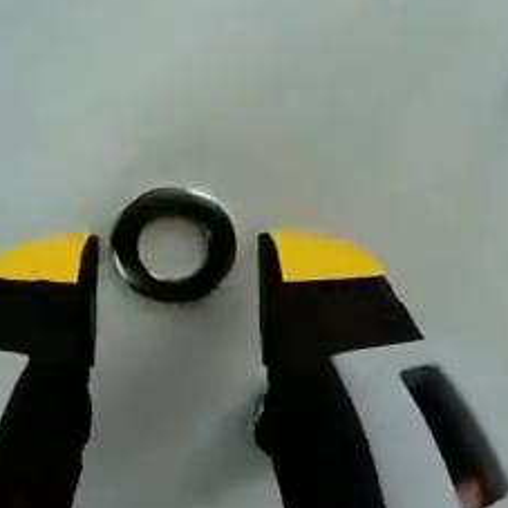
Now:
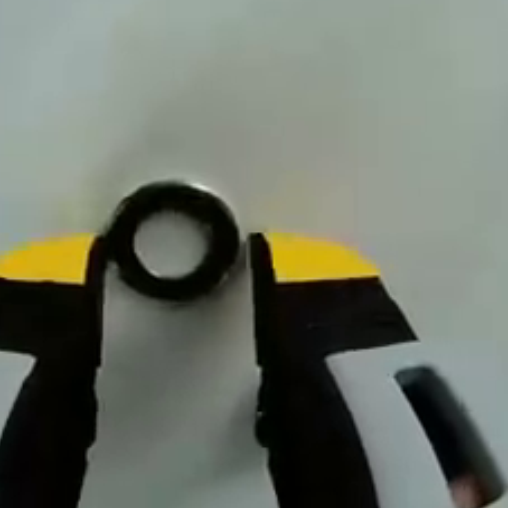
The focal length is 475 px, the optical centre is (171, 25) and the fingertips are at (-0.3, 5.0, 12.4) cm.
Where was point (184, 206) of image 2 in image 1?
[185, 211]
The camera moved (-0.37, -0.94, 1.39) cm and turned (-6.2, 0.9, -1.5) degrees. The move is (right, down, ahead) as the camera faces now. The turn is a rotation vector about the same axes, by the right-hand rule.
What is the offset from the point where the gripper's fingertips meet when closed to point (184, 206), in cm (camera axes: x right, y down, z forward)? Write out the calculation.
Same point in image 1: (185, 211)
Lens distortion: noticeable, but triangulation still works here
Without the rotation = (185, 211) rotated by (6.2, -0.9, 1.5) degrees = (173, 154)
Parallax in y = 154 - 206 = -52 px
Pixels from centre = 154 - 25 = 129 px
Depth = (focal length * move down - pixels from centre * move ahead) / parallax = (475 * (-0.94) - 129 * 1.39) / (-52) = (-446.5 - 179.31) / (-52) = -625.81 / (-52) = 12.0 cm
Right of the camera: about 0.4 cm
Down from the camera: about 4.8 cm
From the fingertips = (right, down, depth) - fingertips = (0.4, 4.8, 12.0) - (-0.3, 5.0, 12.4) = (0.7, -0.2, -0.4) cm
Is that point where the fingertips would close? yes
